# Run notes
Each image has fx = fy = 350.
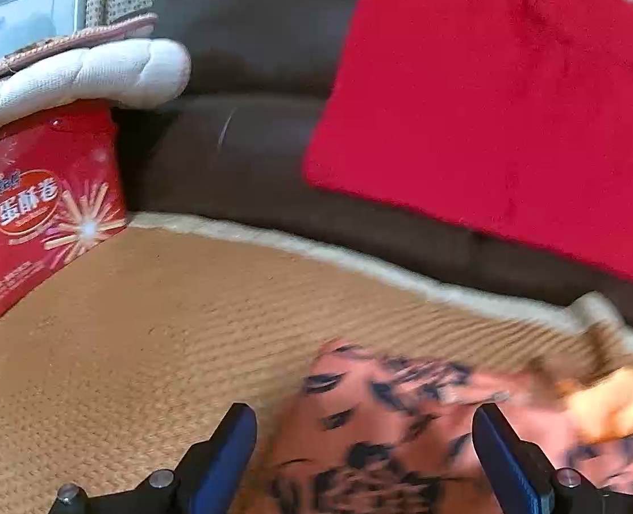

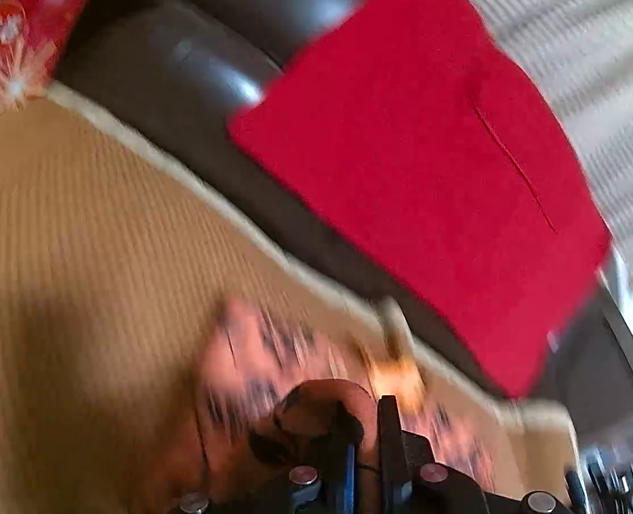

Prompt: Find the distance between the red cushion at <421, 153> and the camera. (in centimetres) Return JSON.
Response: {"estimate_cm": 49}

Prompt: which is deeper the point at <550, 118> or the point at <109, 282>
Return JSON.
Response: {"estimate": "point at <550, 118>"}

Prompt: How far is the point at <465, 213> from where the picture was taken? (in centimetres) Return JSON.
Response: {"estimate_cm": 53}

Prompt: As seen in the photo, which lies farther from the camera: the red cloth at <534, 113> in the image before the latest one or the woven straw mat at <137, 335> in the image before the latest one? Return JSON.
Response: {"estimate": "red cloth"}

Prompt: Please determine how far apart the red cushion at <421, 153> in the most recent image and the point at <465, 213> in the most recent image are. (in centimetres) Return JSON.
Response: {"estimate_cm": 13}

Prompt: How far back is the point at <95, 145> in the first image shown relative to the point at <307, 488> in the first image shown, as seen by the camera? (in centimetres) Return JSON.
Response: {"estimate_cm": 21}

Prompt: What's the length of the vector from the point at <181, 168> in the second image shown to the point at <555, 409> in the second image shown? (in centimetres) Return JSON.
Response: {"estimate_cm": 97}

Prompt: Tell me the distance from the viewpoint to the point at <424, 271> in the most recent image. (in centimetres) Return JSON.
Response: {"estimate_cm": 54}

